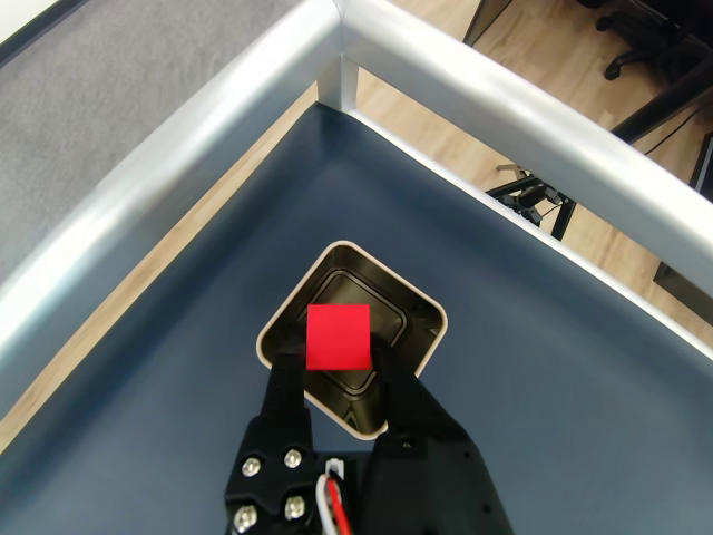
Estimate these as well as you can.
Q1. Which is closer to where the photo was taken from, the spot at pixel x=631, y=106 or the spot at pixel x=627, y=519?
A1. The spot at pixel x=627, y=519 is nearer the lens.

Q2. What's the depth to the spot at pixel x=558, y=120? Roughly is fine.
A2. Looks like 0.15 m.

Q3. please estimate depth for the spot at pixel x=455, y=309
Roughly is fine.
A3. That's 0.20 m.

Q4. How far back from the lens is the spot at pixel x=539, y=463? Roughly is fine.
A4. It's about 0.18 m away.

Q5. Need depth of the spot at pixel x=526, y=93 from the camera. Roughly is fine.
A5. Close to 0.15 m.

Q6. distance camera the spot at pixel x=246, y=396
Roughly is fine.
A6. It's about 0.18 m away.

